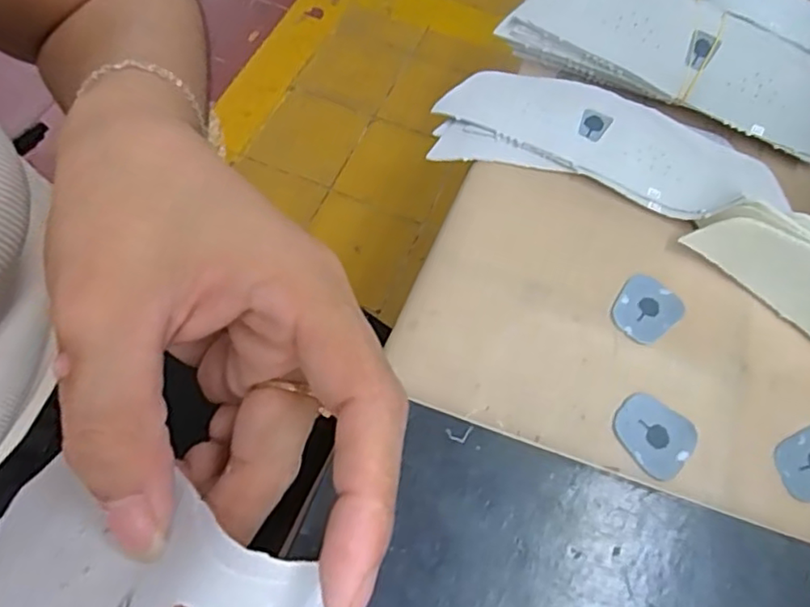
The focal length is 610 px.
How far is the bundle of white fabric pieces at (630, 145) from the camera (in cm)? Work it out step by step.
Opposite edges: (431, 111), (785, 196)
Real span: about 22.4 cm
Span in the image = sqrt((785 - 431)^2 + (196 - 111)^2) = 364 px
Depth = focal length * real span / span in the image = 610 * 22.4 / 364 = 37.5 cm
